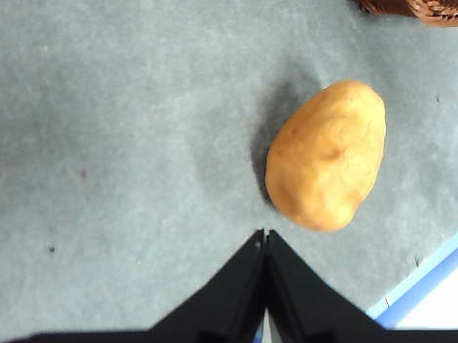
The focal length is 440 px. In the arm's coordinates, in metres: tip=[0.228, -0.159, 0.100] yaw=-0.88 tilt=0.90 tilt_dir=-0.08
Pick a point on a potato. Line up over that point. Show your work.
Potato: at (327, 155)
Going straight down, the gripper lands at: (130, 252)
Error right in the image ≈ 0.083 m
Error up in the image ≈ 0.048 m
Image right, in the arm's axes = (cos(yaw), sin(yaw)) = (cos(-0.88), sin(-0.88)) = (0.637, -0.771)
Image up, in the arm's axes = (-sin(yaw), cos(yaw)) = (0.771, 0.637)
Move = error right × image right + error up × image up = 0.083 × (0.637, -0.771) + 0.048 × (0.771, 0.637) = (0.090, -0.033) m
Goal = tip + move = (0.228, -0.159) + (0.090, -0.033) = (0.318, -0.192) m
Distance to move = √(0.090² + (-0.033)²) = 0.096 m
Already lined up (within 0.02 m)? 0.096 ≥ 0.02, so no
